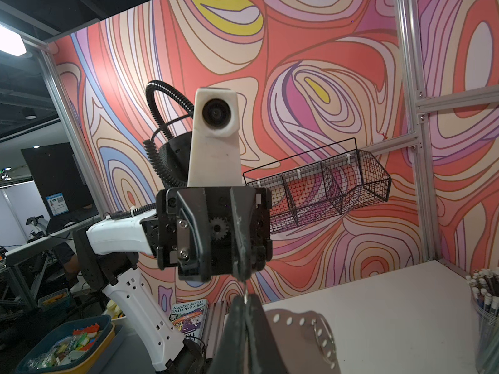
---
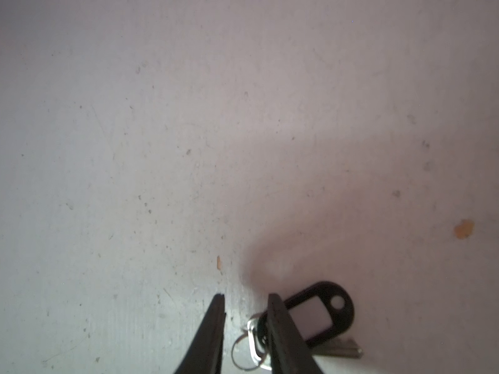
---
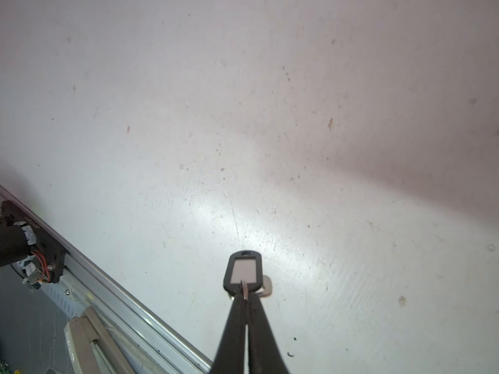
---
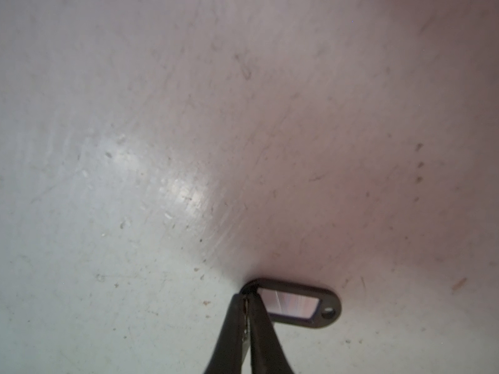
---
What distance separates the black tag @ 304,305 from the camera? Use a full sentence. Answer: The z-distance from the camera to the black tag @ 304,305 is 101 mm.
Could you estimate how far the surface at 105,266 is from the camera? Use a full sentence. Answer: Measured from the camera, the surface at 105,266 is 101 mm away.
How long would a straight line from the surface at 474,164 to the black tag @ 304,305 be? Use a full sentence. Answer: Measured point to point, the surface at 474,164 and the black tag @ 304,305 are 83 mm apart.
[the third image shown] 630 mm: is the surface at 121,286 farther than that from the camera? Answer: Nope
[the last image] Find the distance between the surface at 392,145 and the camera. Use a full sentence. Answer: The scene depth at the surface at 392,145 is 72 mm.
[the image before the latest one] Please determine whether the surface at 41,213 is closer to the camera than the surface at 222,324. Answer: Nope
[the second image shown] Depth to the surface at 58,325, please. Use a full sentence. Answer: By my estimate, the surface at 58,325 is 150 mm from the camera.
